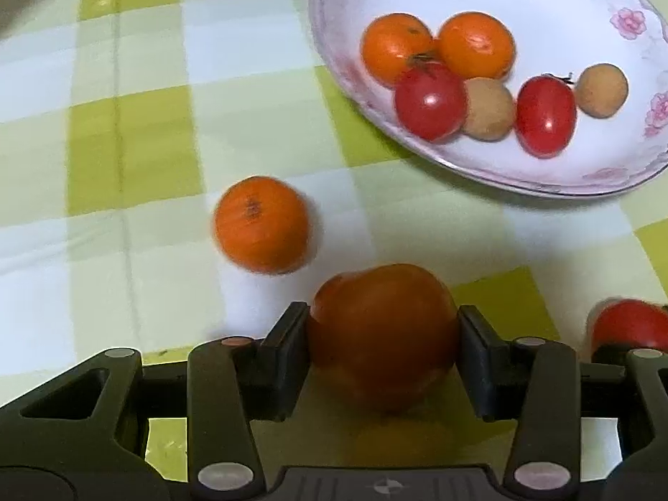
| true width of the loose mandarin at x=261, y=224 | 1.3 inches |
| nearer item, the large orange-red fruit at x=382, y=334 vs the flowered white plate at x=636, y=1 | The large orange-red fruit |
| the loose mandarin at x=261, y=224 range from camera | 6.4 inches |
